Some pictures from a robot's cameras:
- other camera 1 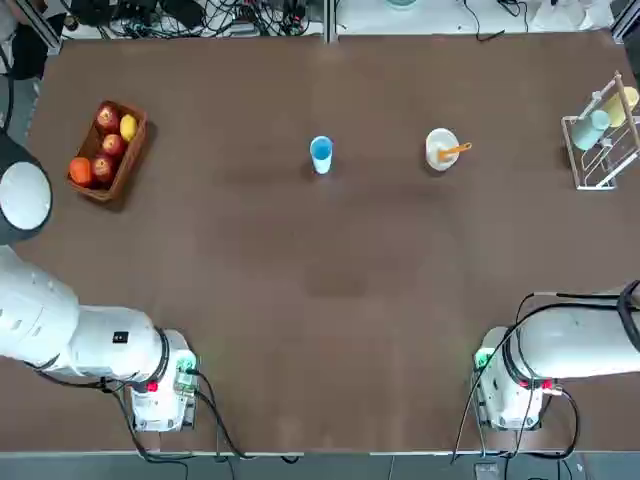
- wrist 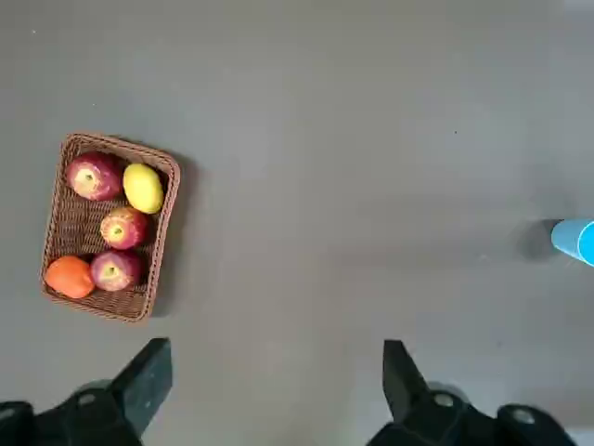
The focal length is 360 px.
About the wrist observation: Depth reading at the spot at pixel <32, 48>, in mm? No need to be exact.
~593 mm

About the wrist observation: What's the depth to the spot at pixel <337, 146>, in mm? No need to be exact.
~611 mm

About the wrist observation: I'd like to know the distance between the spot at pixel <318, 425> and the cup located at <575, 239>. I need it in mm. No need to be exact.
~555 mm

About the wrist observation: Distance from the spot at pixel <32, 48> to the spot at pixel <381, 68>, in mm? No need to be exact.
~580 mm

